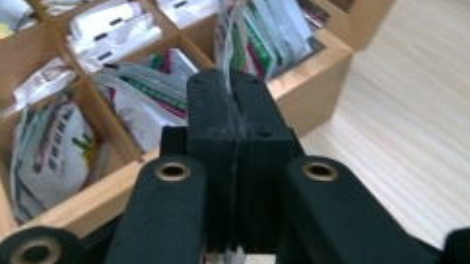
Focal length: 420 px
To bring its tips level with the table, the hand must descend 0.182 m.
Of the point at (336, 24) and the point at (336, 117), the point at (336, 24) is higher.
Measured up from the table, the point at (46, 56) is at 0.045 m.
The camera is 0.272 m above the table.
